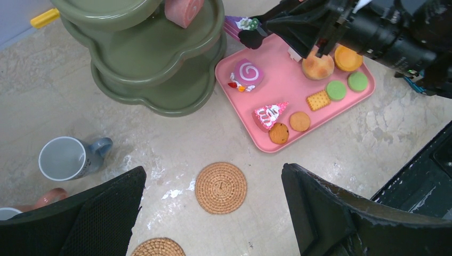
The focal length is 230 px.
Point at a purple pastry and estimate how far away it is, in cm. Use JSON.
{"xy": [234, 25], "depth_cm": 40.3}
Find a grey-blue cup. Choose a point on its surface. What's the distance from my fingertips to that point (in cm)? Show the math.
Where the fingertips would meet: pixel (217, 169), depth ~ 14.8 cm
Grey-blue cup: pixel (66, 158), depth ~ 39.4 cm
Ahead = object depth - fingertip depth = 39.4 - 14.8 = 24.6 cm
Right of the fingertips ~ -27.4 cm
Down from the fingertips ~ 2.4 cm
Distance = sqrt(ahead**2 + right**2 + down**2) = sqrt(24.6**2 + (-27.4)**2 + 2.4**2) = 36.9 cm
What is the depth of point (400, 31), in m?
0.260
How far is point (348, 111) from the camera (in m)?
0.495
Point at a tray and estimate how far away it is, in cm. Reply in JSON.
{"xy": [282, 85], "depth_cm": 49.1}
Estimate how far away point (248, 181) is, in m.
0.452
